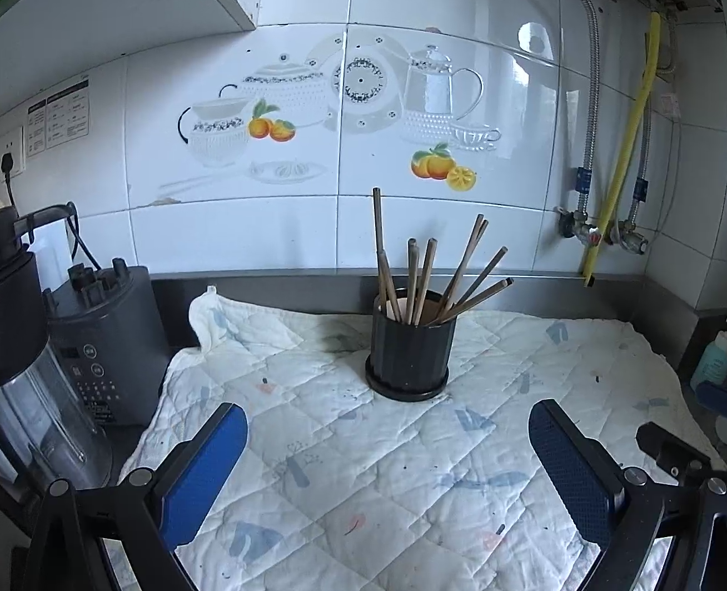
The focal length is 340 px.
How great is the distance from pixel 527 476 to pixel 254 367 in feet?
1.24

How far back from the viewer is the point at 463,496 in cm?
28.4

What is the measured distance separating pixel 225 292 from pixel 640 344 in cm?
72.8

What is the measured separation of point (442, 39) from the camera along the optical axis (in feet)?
1.21

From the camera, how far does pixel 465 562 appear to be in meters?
0.22

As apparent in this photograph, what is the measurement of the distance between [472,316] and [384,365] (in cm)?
19.3

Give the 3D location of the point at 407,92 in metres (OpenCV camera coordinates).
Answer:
(0.055, -0.277, 0.404)

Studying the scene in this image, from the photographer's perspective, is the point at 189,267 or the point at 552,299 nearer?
the point at 189,267

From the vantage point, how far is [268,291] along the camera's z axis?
483mm

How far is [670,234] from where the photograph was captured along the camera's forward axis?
48.5 centimetres

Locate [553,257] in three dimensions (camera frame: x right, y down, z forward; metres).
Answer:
(0.333, -0.070, 0.533)

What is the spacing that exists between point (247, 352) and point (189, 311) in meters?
0.11

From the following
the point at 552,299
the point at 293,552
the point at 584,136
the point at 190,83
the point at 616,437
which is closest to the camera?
the point at 293,552

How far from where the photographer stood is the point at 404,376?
16.06 inches

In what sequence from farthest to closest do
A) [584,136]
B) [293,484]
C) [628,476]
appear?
1. [584,136]
2. [293,484]
3. [628,476]

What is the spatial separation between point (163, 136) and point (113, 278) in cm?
21.2

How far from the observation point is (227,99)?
0.38 metres

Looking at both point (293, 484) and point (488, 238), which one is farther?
point (488, 238)

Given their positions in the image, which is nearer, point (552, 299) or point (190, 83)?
point (190, 83)

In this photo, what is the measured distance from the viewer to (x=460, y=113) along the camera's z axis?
0.42m

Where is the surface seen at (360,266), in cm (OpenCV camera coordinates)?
(-0.4, -4.3, 51.1)

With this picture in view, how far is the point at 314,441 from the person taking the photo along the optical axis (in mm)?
349

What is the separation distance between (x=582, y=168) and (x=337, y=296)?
439mm
